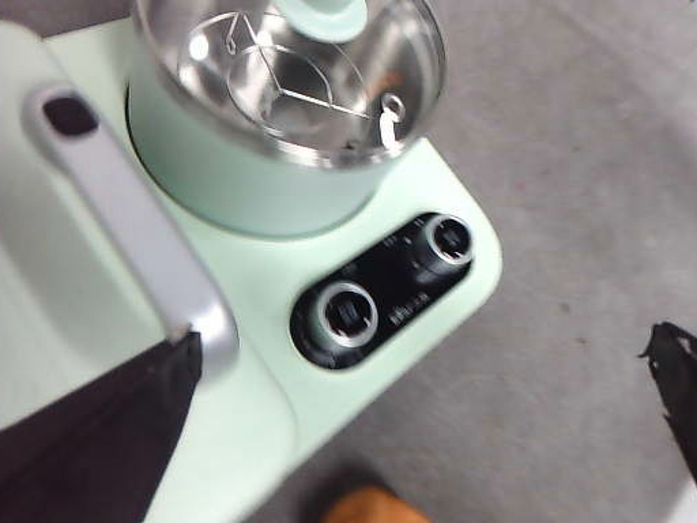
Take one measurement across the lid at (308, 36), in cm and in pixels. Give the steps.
True span ~ 15.1 cm
Endpoints: (136, 1), (444, 64)
Apparent span = sqrt((444 - 136)**2 + (64 - 1)**2) = 314 px
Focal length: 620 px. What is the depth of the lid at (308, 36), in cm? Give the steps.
Distance = focal length * true span / apparent span = 620 * 15.1 / 314 = 29.8 cm
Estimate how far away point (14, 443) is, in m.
0.08
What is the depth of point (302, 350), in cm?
32.2
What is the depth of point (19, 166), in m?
0.27
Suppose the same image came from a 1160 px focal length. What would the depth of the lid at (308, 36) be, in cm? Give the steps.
Distance = focal length * true span / apparent span = 1160 * 15.1 / 314 = 55.8 cm
